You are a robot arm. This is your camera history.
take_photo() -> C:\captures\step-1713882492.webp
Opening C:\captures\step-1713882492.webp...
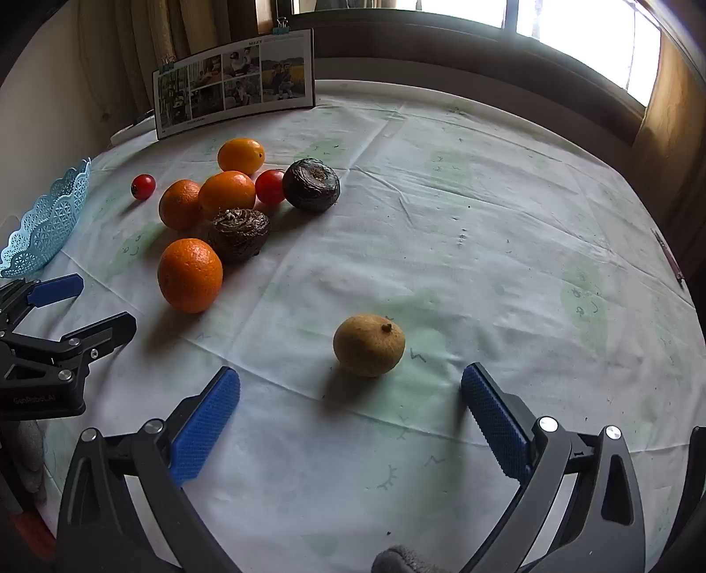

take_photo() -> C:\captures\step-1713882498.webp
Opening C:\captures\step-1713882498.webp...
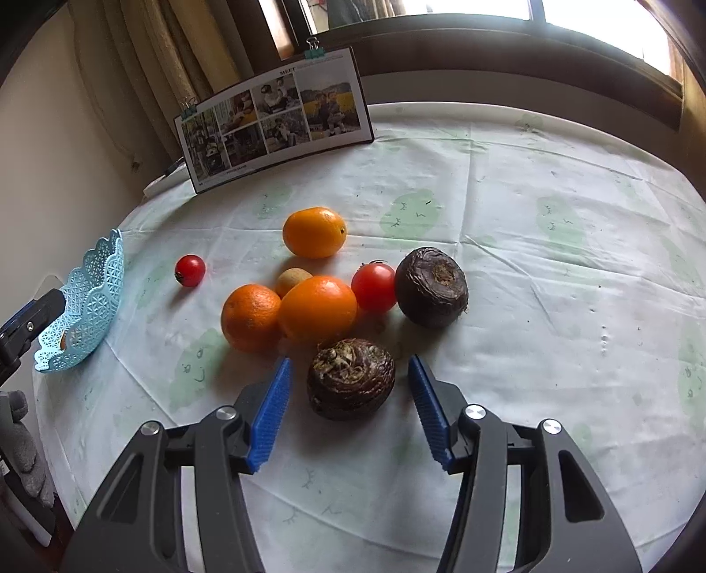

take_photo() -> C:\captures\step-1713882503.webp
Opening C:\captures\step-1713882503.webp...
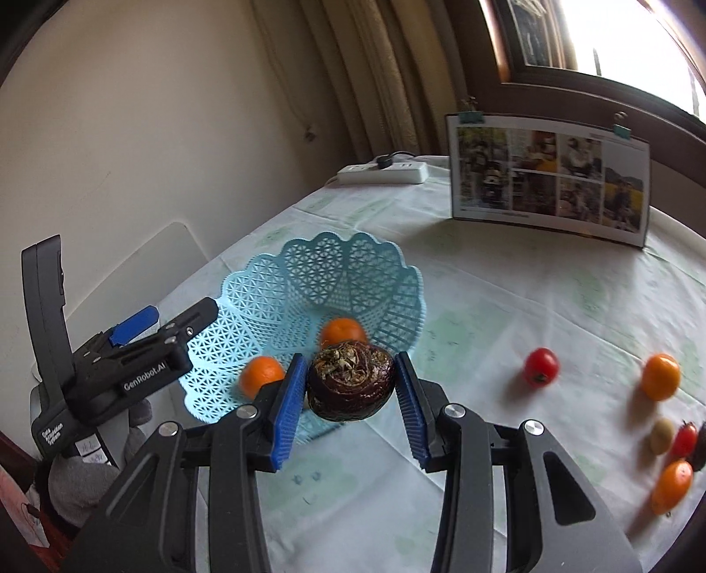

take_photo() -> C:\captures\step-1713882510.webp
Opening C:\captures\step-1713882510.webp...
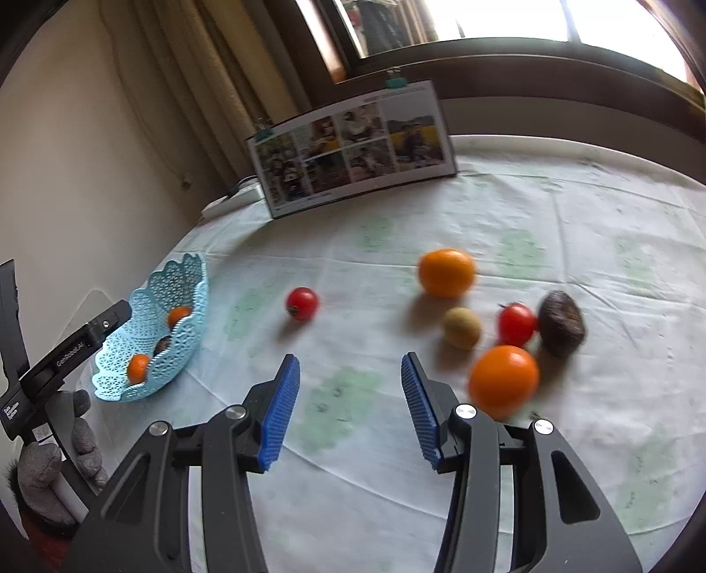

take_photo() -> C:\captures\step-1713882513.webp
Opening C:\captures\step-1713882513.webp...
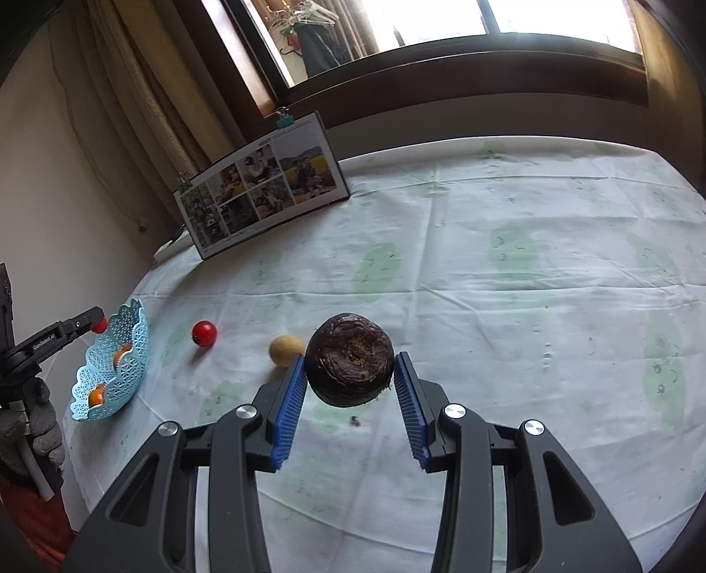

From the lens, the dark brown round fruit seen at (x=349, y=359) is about 4 inches away.
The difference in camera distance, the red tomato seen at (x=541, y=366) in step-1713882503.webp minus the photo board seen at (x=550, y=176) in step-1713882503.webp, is -4 inches.
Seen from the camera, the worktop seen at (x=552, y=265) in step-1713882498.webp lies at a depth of 5 inches.
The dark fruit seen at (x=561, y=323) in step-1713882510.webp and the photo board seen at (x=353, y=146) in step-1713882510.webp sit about 13 inches from each other.
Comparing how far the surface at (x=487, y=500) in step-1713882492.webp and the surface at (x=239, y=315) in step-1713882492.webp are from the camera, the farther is the surface at (x=239, y=315) in step-1713882492.webp.
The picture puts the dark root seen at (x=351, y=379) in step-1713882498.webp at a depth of 4 inches.
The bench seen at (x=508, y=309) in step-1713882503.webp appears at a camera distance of 8 inches.
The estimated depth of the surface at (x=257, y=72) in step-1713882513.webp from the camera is 25 inches.
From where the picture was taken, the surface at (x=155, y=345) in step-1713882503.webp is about 4 inches away.
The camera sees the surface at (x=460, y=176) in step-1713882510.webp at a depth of 13 inches.
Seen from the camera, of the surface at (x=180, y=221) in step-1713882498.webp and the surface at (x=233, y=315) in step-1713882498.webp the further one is the surface at (x=180, y=221) in step-1713882498.webp.
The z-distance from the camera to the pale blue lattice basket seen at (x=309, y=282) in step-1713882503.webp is 11 inches.
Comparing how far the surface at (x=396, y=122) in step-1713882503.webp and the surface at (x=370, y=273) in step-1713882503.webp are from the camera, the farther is the surface at (x=396, y=122) in step-1713882503.webp.
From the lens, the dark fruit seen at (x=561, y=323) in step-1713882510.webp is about 5 inches away.
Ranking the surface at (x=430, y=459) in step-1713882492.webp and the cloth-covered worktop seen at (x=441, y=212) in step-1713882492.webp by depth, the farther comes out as the cloth-covered worktop seen at (x=441, y=212) in step-1713882492.webp.
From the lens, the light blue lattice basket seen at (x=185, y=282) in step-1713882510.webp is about 12 inches away.
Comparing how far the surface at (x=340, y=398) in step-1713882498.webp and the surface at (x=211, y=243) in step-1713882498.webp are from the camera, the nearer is the surface at (x=340, y=398) in step-1713882498.webp.
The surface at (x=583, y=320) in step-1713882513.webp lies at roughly 5 inches from the camera.
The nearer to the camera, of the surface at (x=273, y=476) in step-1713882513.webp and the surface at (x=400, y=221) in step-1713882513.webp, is the surface at (x=273, y=476) in step-1713882513.webp.
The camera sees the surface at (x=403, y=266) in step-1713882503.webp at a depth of 8 inches.
